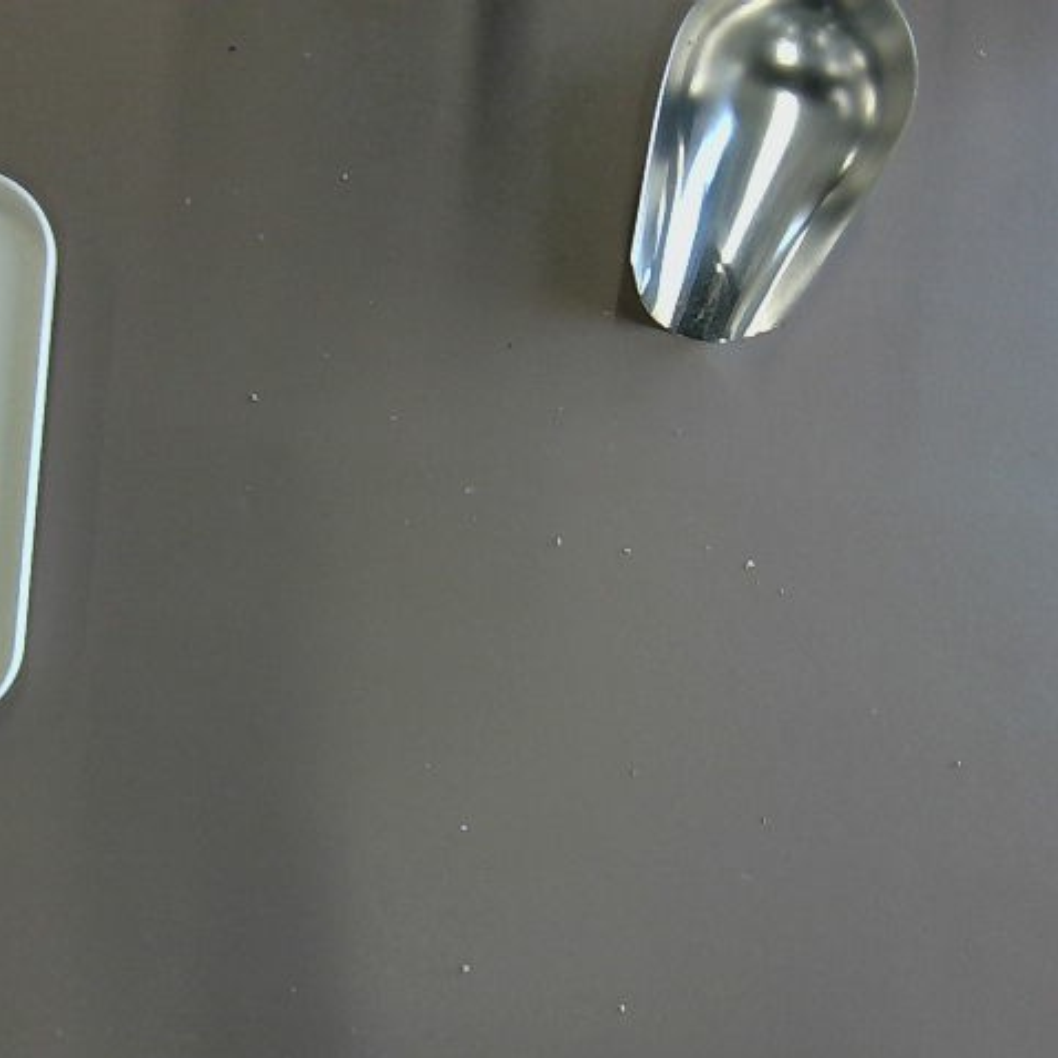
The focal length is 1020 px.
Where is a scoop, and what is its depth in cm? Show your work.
Location: (786, 94)
Opposite edges: (652, 141), (873, 185)
Size in the image = √((873 - 652)² + (185 - 141)²) = 225 px
True size ≈ 9.3 cm
Depth = focal length · true size / size in the image = 1020 · 9.3 / 225 = 42.2 cm
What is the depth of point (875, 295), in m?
0.440
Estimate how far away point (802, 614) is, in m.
0.431
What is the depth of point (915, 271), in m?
0.441
